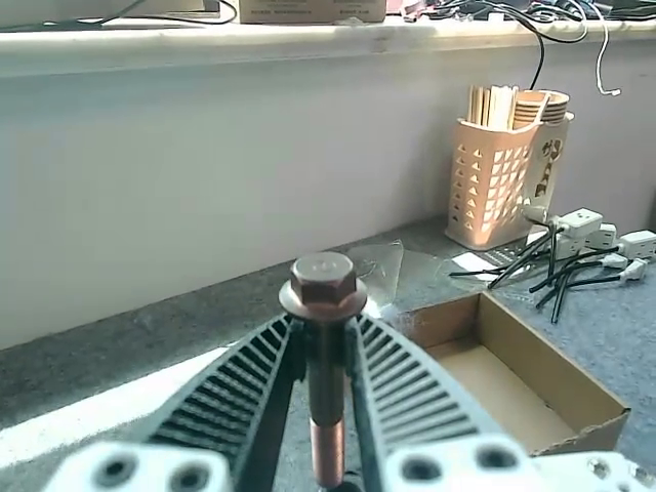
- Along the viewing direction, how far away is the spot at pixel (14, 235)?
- It's about 41.5 centimetres away.
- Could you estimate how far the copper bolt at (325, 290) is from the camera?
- Approximately 10.7 centimetres.
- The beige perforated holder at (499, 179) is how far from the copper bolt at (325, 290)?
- Looks like 55.5 centimetres.
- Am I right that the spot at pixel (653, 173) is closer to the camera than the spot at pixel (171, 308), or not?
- No
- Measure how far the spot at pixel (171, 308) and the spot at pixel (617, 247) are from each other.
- 55.6 centimetres or so.
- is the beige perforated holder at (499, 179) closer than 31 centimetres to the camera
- No
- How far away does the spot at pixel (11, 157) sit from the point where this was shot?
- About 39.5 centimetres from the camera.
